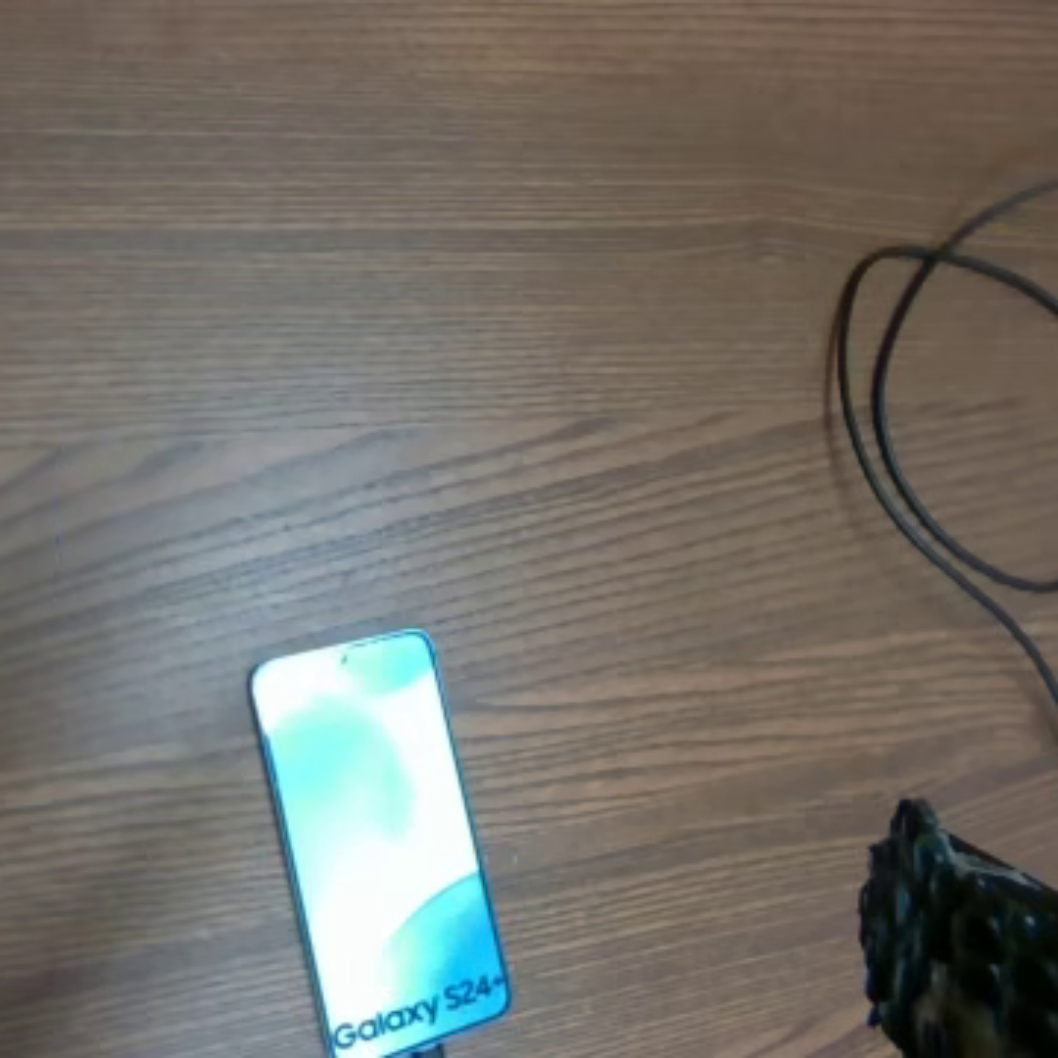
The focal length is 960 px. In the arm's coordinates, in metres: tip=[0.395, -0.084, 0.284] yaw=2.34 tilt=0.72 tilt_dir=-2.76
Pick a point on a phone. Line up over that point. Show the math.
Phone: pixel (407, 956)
Spot straight below the gripper: (189, 761)
Error right in the picture ≈ 0.085 m
Error up in the picture ≈ -0.074 m
Picture right, in the arm's axes = (cos(yaw), sin(yaw)) = (cos(2.34), sin(2.34)) = (-0.696, 0.718)
Picture up, in the arm's axes = (-sin(yaw), cos(yaw)) = (-0.718, -0.696)
Move = error right * picture right + error up * picture up = 0.085 * (-0.696, 0.718) + (-0.074) * (-0.718, -0.696) = (-0.006, 0.113) m
Goal = tip + move = (0.395, -0.084) + (-0.006, 0.113) = (0.389, 0.029) m
Distance to move = sqrt((-0.006)^2 + 0.113^2) = 0.113 m
Already lined up (within 0.02 m)? 0.113 >= 0.02, so no
